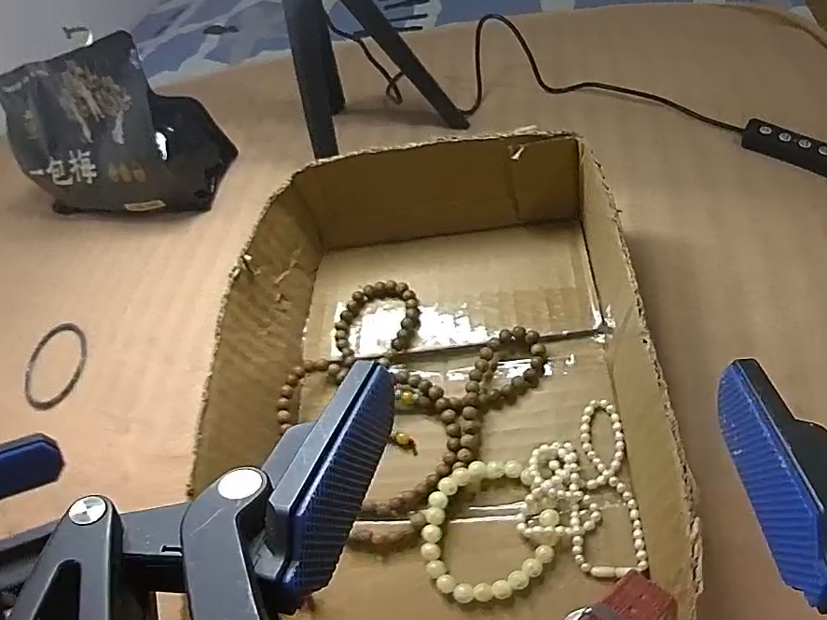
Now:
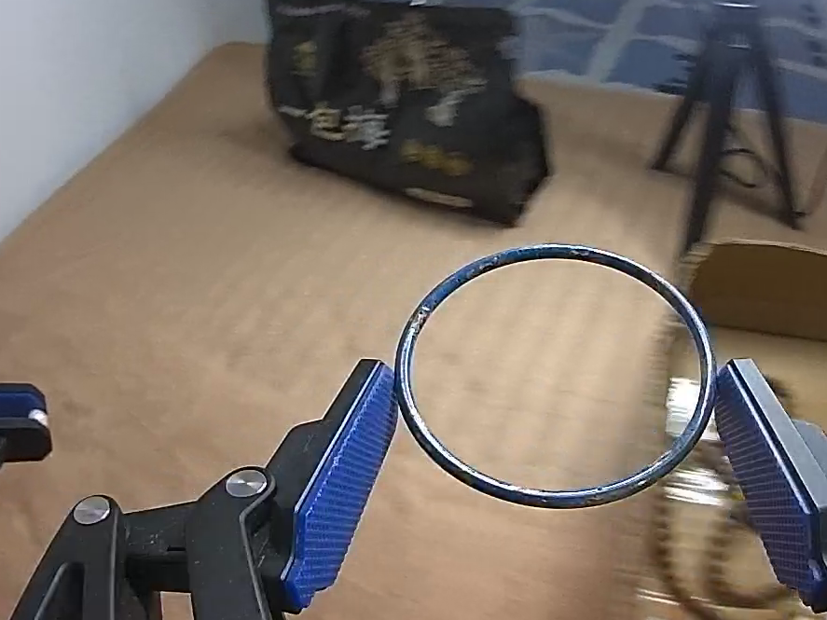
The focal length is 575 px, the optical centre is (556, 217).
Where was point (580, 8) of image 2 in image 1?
out of view
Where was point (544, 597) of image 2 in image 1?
hidden
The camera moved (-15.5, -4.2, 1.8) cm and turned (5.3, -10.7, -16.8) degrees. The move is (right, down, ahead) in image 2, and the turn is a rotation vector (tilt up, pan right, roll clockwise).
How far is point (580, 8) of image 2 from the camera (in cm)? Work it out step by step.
Same point in image 1: out of view, so can't triangulate
Depth by eye ≈ 74.9 cm
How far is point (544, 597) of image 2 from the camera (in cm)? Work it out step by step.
Same point in image 1: hidden, so can't triangulate
Depth by eye ≈ 21.0 cm
